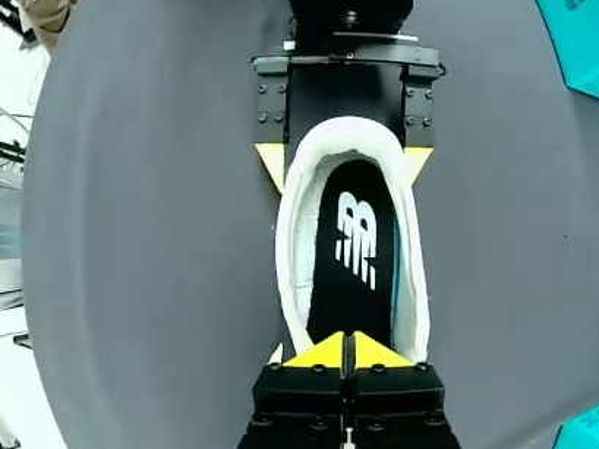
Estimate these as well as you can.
In this picture, how far from the camera is the spot at <169, 6> (cm)? Just the number.
26.1

distance camera the black insole at <356, 244>
Use cm. Just the number.
19.4

What distance separates the spot at <359, 13> from the camera (cm)? Just the number.
14.0

Nearer to camera: the spot at <545, 361>, or the spot at <394, 16>?
spot at <394, 16>

Does the spot at <378, 208> appear closer to the camera than the spot at <218, 395> in this picture? Answer yes or no.
yes

please estimate depth for the spot at <576, 268>
Use cm. Just the number.
21.3

Compute the norm of the vector from the spot at <394, 16> to the black insole at <356, 244>. Use cm. Just the number.
14.4

